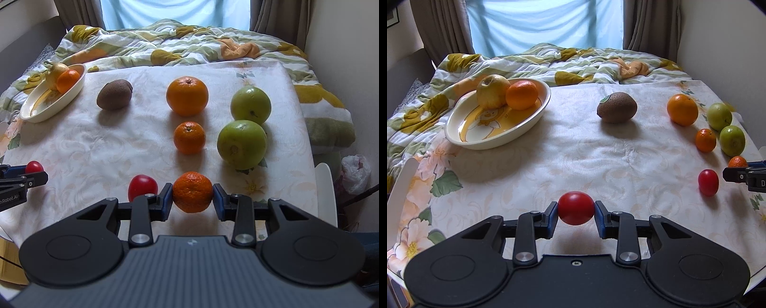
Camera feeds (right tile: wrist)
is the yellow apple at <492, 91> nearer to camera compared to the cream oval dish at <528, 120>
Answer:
No
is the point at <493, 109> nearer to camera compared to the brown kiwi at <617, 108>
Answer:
No
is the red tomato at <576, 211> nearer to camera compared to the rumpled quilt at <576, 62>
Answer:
Yes
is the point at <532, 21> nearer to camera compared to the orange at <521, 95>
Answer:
No
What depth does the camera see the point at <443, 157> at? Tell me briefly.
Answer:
The point at <443, 157> appears at a camera distance of 23.9 centimetres.
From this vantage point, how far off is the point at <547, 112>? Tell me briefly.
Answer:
From the viewpoint of this photo, the point at <547, 112> is 28.8 centimetres away.
